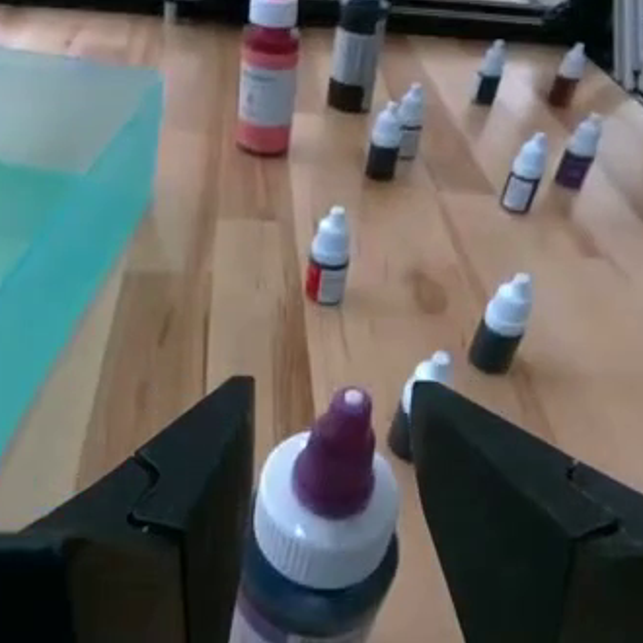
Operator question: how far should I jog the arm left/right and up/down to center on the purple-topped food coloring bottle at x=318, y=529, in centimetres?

1 left, 1 down

